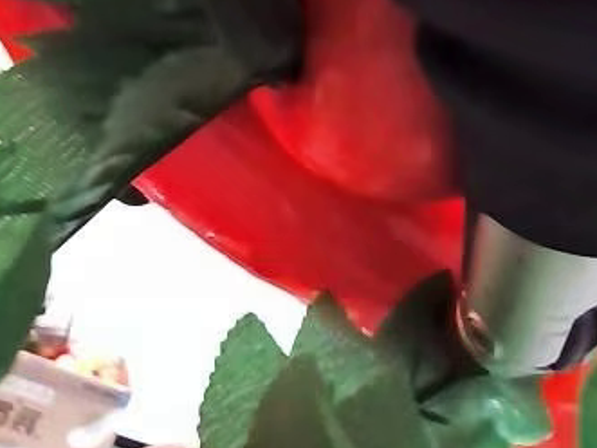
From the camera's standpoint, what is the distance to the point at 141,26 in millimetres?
100

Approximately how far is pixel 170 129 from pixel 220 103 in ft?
0.04

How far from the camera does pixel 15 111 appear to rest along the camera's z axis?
0.09 m

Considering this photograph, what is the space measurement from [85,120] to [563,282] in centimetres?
8.3

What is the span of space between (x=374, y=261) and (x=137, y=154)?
0.07m

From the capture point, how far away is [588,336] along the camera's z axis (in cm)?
9.3

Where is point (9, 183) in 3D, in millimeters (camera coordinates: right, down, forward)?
(-47, -7, 87)

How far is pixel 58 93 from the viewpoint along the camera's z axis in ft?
0.31

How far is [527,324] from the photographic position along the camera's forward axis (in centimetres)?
9.5

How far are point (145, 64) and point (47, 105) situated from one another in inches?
0.76

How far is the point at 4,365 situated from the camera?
8.4 cm

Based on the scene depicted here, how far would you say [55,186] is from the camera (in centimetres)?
8.9

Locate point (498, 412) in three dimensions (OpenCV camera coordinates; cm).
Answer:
(3.9, 3.7, 11.2)

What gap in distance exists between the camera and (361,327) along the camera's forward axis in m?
0.12

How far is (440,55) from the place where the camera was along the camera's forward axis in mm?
79

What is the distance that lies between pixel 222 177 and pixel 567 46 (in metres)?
0.11

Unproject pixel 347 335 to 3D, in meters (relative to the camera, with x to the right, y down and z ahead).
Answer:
(0.010, 0.023, 0.117)

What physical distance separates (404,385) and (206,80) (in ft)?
0.23
